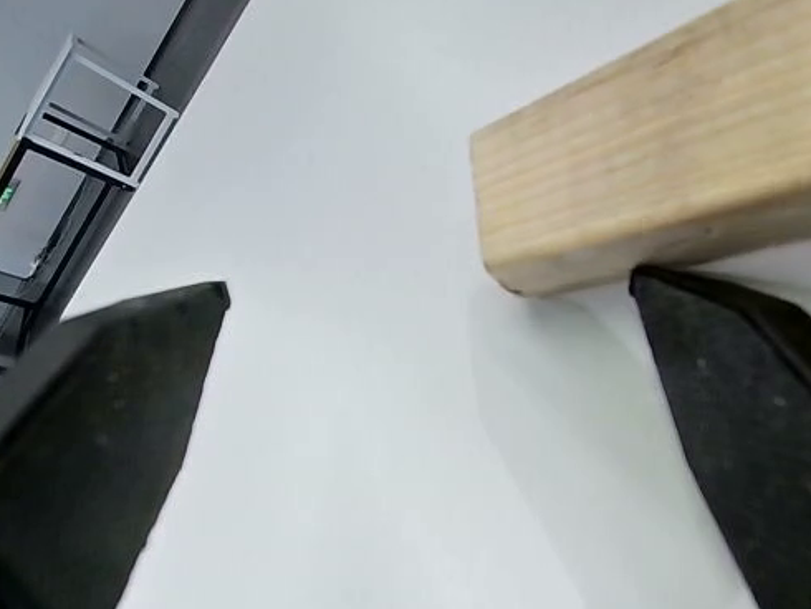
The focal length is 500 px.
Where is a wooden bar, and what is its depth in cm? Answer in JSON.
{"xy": [750, 129], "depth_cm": 7.8}
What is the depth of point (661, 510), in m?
0.087
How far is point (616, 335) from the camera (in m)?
0.102
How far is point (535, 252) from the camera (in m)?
0.099
